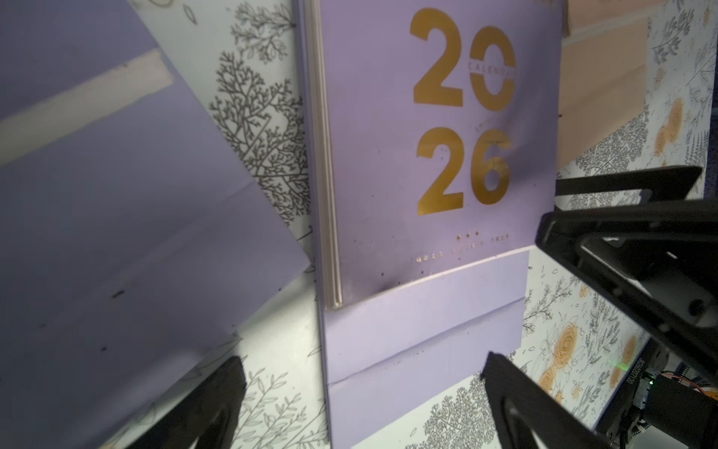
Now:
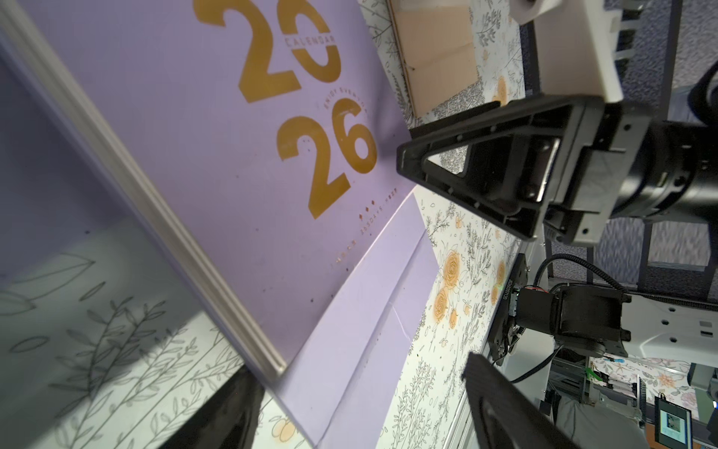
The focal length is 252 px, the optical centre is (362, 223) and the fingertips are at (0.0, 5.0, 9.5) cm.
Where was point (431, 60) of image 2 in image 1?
[586, 98]
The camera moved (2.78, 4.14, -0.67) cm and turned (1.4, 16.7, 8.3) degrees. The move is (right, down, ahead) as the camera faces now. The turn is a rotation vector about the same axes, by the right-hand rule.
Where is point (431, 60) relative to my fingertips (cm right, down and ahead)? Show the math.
Match in image 1: (586, 98)
Lens distortion: small, but non-square pixels can throw off triangulation
Depth by eye ≈ 23.6 cm
Right of the camera ≈ 6.4 cm
Down from the camera ≈ -14.3 cm
From the fingertips = (right, down, depth) − fingertips = (6.4, -14.3, 23.6) − (0.0, 5.0, 9.5) = (6.4, -19.3, 14.1) cm
Between the fingers? no
